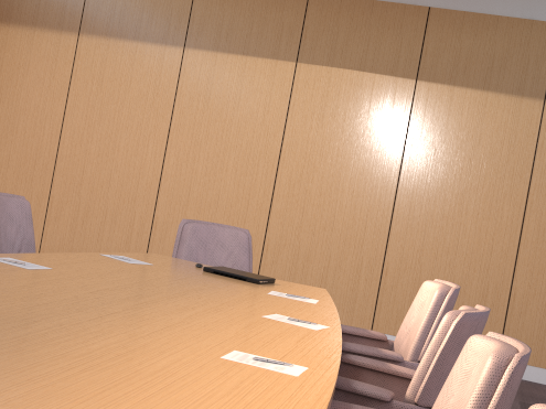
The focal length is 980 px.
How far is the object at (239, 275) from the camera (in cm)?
513.1
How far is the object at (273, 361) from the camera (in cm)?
288.9
